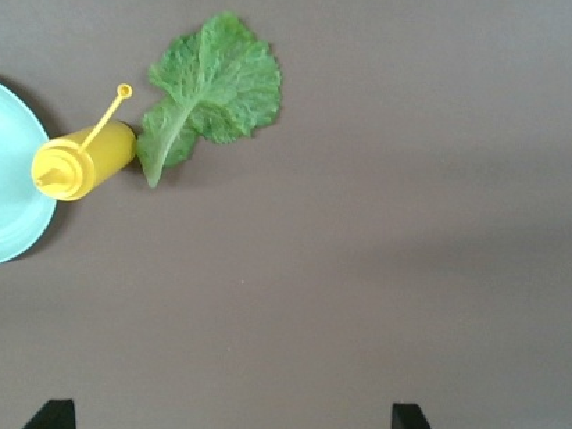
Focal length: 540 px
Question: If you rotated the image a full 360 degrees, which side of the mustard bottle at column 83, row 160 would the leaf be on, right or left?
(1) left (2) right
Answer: 2

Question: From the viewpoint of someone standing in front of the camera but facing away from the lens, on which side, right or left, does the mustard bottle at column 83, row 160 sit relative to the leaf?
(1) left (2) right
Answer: 1

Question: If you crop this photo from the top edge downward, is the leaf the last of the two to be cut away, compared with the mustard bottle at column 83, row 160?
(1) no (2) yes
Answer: 1

